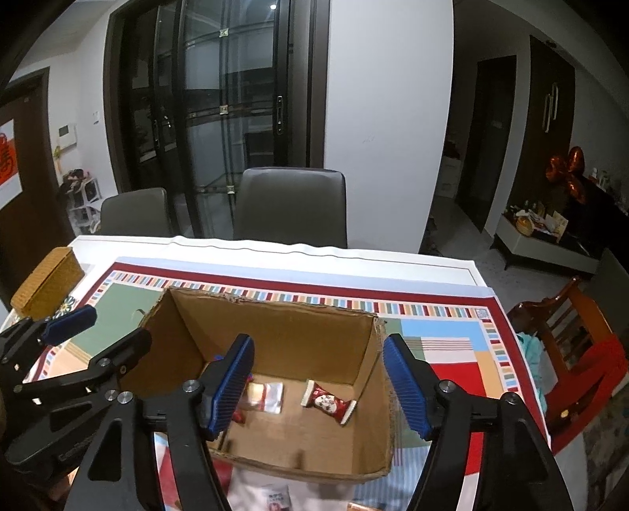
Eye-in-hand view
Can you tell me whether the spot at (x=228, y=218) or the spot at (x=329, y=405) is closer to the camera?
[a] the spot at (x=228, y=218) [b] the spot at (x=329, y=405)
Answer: b
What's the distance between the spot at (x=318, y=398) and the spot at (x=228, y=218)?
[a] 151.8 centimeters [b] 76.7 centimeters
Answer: a
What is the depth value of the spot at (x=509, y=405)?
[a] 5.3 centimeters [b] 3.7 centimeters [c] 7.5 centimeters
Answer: a
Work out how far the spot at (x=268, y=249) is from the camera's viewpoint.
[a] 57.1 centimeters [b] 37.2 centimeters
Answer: a
